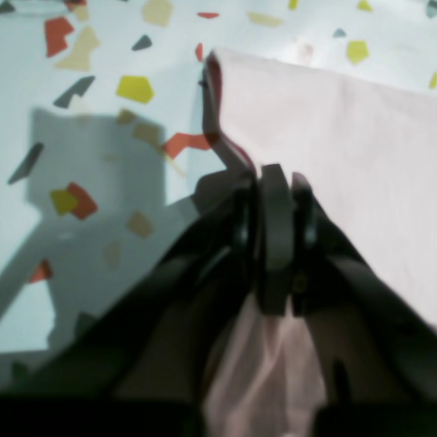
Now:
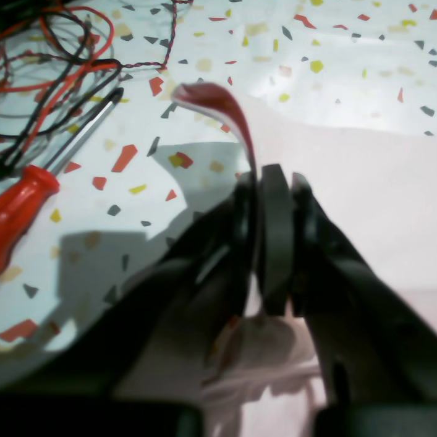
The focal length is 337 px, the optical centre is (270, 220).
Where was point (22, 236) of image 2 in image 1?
out of view
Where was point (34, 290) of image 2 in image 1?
out of view
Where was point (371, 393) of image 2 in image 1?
on the gripper
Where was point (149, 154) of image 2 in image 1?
[16, 177]
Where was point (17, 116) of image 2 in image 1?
out of view
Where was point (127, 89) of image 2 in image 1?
out of view
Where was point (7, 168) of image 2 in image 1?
out of view
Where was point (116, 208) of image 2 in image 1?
out of view
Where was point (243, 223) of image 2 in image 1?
on the gripper
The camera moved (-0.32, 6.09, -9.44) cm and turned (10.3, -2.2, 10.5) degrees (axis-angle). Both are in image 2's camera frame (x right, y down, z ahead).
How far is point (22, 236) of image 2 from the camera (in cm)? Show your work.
Match in image 1: out of view, so can't triangulate
Depth ≈ 17.5 cm
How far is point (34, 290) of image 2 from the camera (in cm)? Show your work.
Match in image 1: out of view, so can't triangulate
Depth ≈ 16.6 cm
